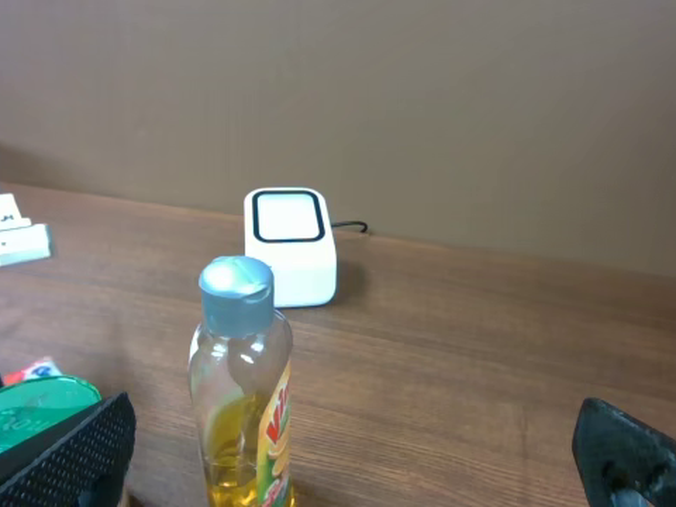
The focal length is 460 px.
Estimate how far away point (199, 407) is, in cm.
20.9
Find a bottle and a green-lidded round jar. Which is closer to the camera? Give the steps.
Bottle: at (244, 338), depth ≈ 19.5 cm
Green-lidded round jar: at (26, 407), depth ≈ 22.0 cm
Compare the depths: 19.5 < 22.0
Answer: bottle
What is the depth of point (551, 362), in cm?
41.1
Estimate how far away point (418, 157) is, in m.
0.59
